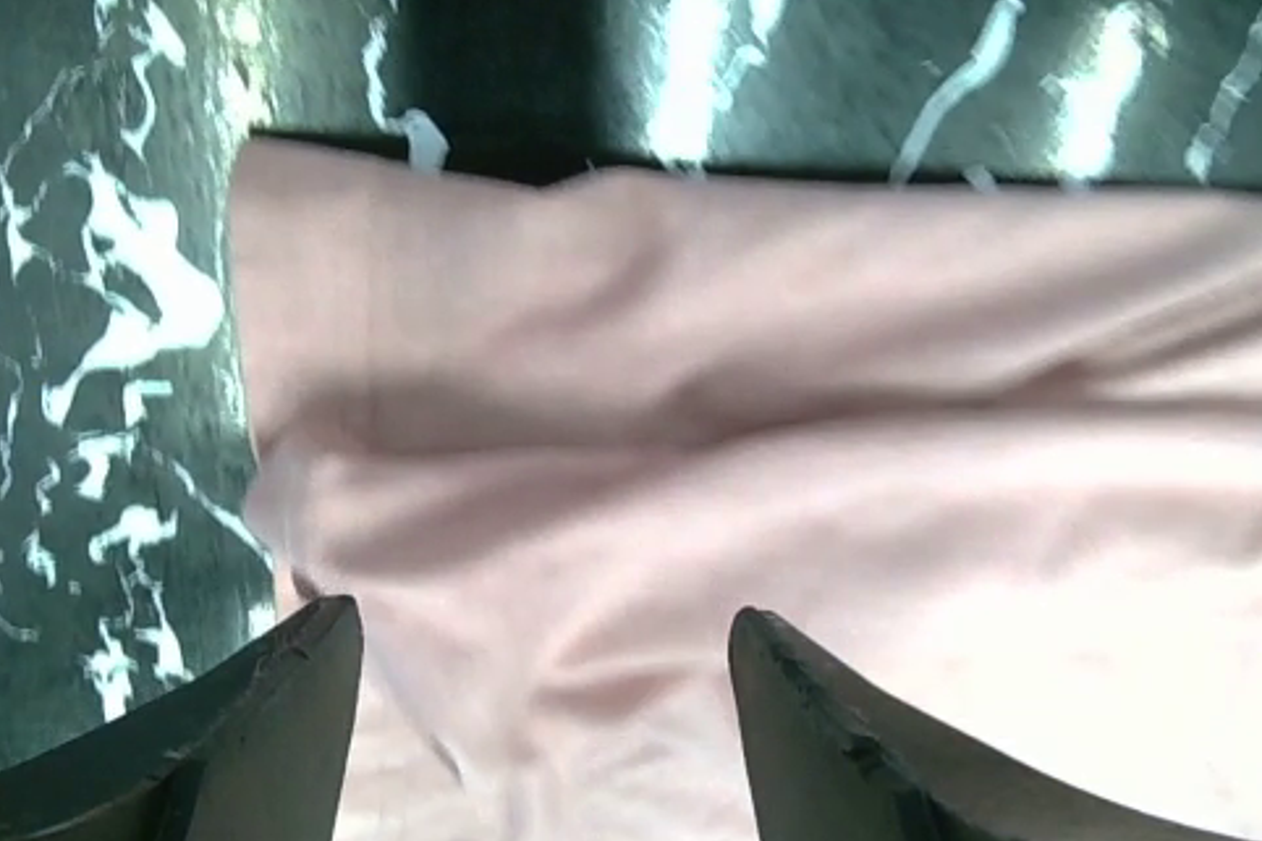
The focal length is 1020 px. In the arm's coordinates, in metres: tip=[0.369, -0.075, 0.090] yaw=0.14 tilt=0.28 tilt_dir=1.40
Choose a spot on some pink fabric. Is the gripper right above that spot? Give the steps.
Pink fabric: at (1045, 451)
Spot straight below the gripper: (519, 385)
Gap right in the image ≈ 0.114 m
Gap up in the image ≈ -0.015 m
Image right, in the arm's axes = (cos(yaw), sin(yaw)) = (cos(0.14), sin(0.14)) = (0.990, 0.140)
Image up, in the arm's axes = (-sin(yaw), cos(yaw)) = (-0.140, 0.990)
Move = gap right · image right + gap up · image up = 0.114 · (0.990, 0.140) + (-0.015) · (-0.140, 0.990) = (0.115, 0.001) m
Target = tip + move = (0.369, -0.075) + (0.115, 0.001) = (0.484, -0.074) m
Distance to move = √(0.115² + 0.001²) = 0.115 m
Lined up (within 0.02 m)? 0.115 ≥ 0.02, so no
